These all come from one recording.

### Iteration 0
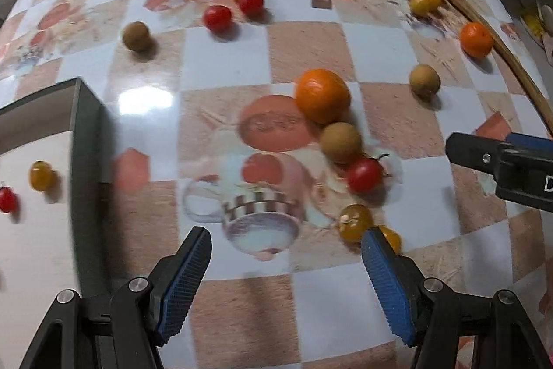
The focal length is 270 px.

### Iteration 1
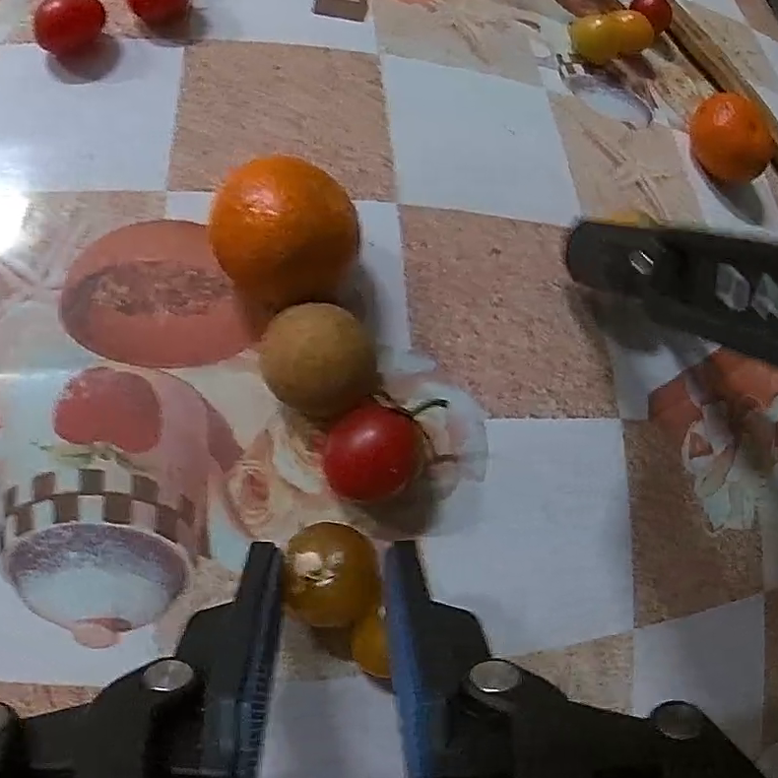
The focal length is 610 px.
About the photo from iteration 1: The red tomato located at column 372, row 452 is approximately 0.023 m in width.
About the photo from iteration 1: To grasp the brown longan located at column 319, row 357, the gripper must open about 0.025 m.
